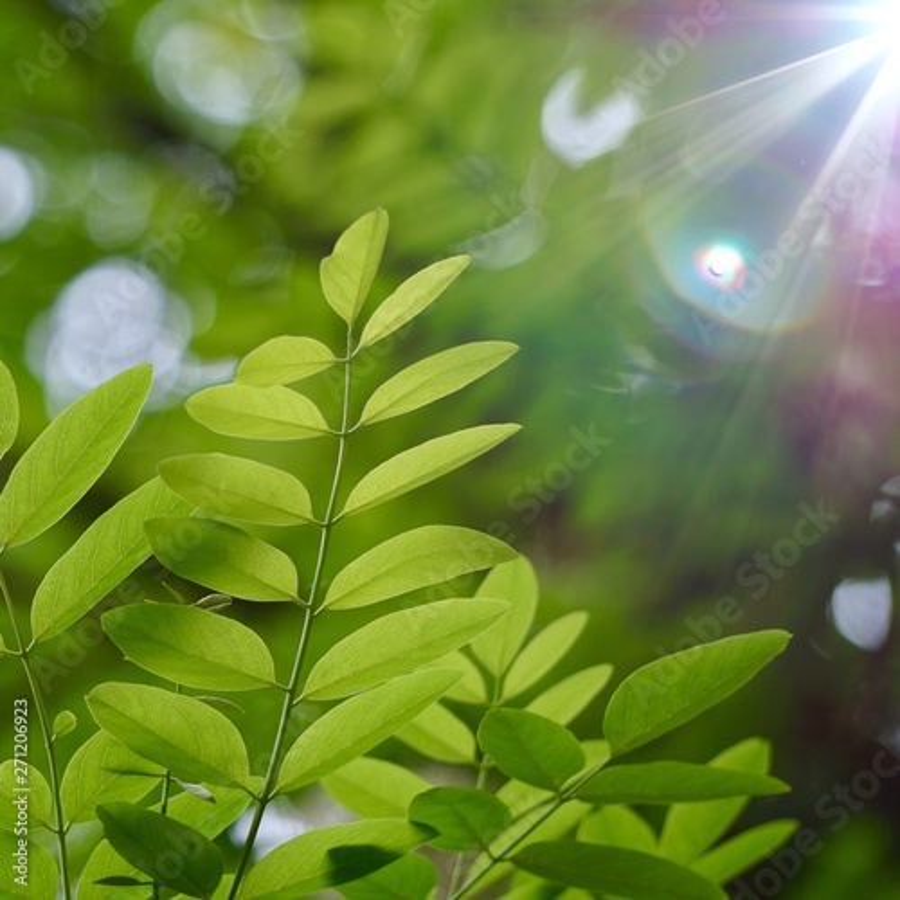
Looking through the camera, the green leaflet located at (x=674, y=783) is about 30.5 cm away.
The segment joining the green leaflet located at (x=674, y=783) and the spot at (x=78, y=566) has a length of 12.7 cm.
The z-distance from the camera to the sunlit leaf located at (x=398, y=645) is 29.9 cm.
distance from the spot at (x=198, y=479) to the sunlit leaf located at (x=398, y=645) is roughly 4.9 cm
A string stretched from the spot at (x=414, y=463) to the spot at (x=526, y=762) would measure 6.3 cm.
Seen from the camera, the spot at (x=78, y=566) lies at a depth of 31.9 cm.
